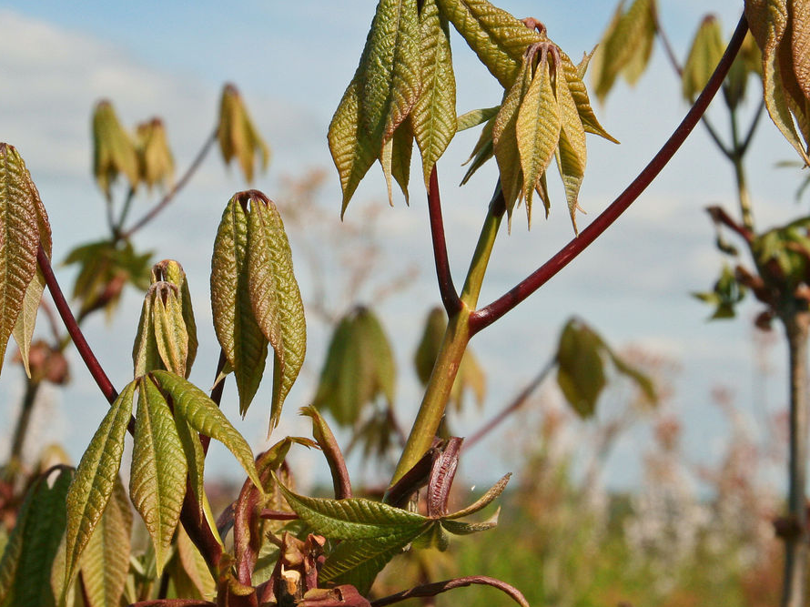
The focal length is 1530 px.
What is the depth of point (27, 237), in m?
0.533
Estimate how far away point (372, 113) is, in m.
0.534
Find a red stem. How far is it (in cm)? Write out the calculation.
Position in the image: (620, 200)
Endpoints: (471, 334), (745, 24)
Apparent size = √((745 − 471)² + (334 − 24)²) = 414 px
True size ≈ 14.6 cm
Distance = focal length × true size / apparent size = 1530 × 14.6 / 414 = 54.0 cm
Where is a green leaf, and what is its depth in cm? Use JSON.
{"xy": [380, 82], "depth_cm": 53.5}
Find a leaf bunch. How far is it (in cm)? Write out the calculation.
Position in the image: (257, 300)
Endpoints: (245, 192), (271, 429)
Apparent size = √((271 − 245)² + (429 − 192)²) = 238 px
True size ≈ 8.4 cm
Distance = focal length × true size / apparent size = 1530 × 8.4 / 238 = 54.0 cm
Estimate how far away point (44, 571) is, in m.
0.631
